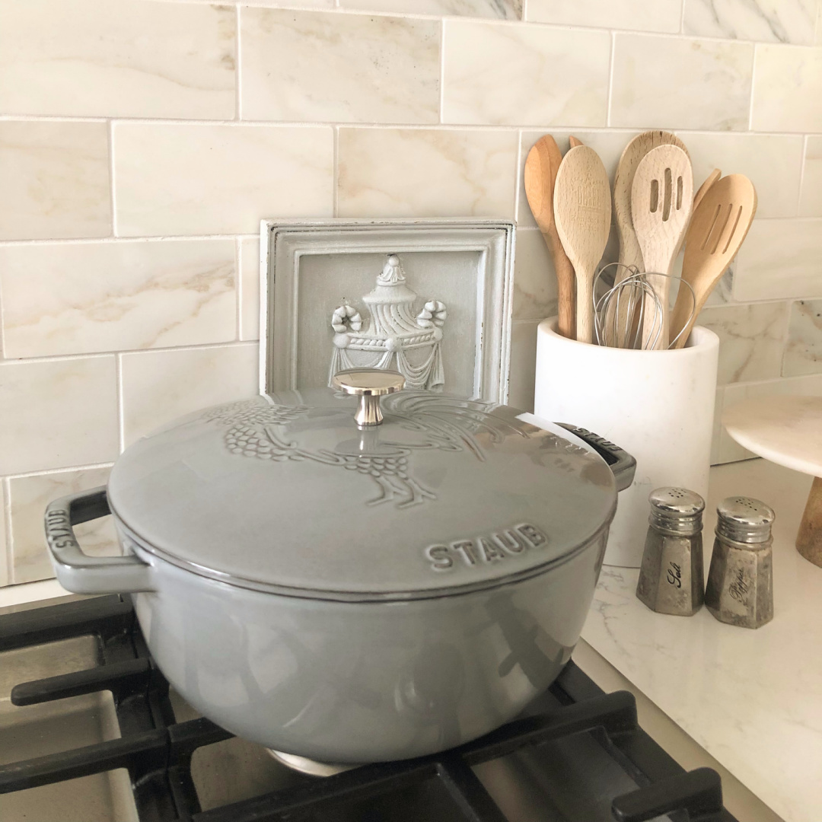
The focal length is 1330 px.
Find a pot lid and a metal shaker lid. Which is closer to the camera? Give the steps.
Pot lid: at (359, 492), depth ≈ 67.6 cm
Metal shaker lid: at (677, 511), depth ≈ 86.2 cm
Compare the depths: 67.6 < 86.2
Closer to the camera: pot lid
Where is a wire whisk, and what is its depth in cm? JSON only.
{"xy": [632, 309], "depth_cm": 100.0}
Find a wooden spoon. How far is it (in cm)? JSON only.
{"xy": [660, 226], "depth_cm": 97.7}
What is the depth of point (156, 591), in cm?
66.3
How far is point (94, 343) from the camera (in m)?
0.888
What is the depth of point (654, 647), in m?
0.854
